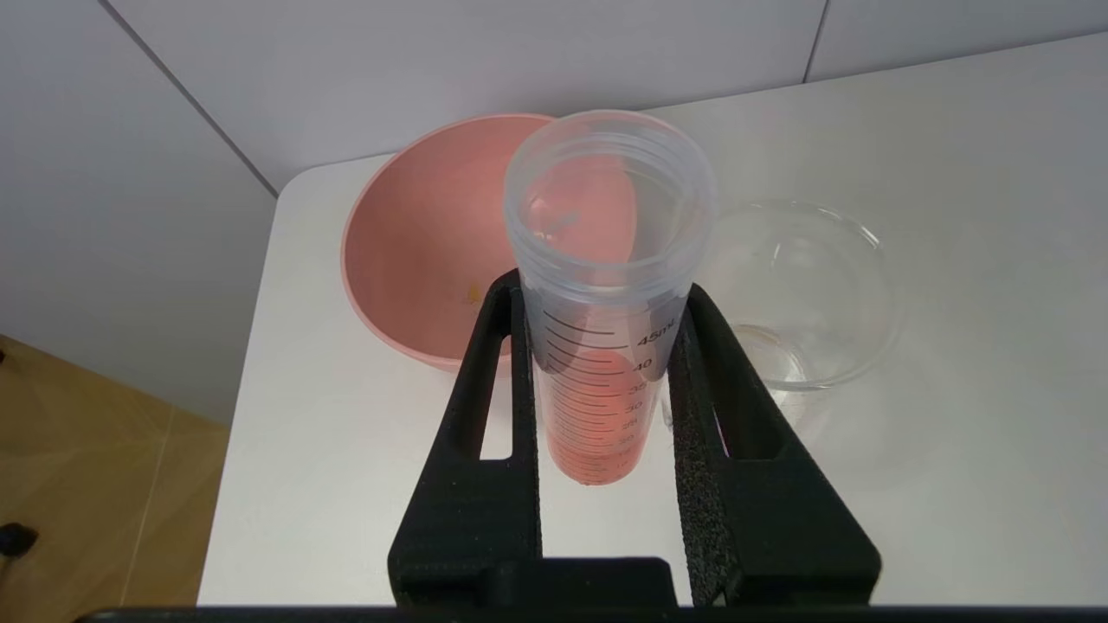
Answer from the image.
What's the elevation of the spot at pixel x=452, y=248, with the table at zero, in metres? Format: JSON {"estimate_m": 0.021}
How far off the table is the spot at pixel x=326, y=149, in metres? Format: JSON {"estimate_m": 0.017}
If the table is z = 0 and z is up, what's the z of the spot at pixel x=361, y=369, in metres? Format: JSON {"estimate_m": 0.000}
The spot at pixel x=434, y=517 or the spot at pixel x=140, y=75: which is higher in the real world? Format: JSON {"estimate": "spot at pixel x=434, y=517"}
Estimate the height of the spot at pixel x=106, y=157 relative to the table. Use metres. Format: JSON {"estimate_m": 0.050}
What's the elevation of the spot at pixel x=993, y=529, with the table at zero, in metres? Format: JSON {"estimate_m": 0.000}
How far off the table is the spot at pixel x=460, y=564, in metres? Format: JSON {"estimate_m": 0.224}
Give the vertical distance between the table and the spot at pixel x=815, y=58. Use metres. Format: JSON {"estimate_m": 0.016}
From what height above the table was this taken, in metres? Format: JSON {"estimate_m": 0.294}
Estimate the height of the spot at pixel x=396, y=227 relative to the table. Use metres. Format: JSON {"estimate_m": 0.051}
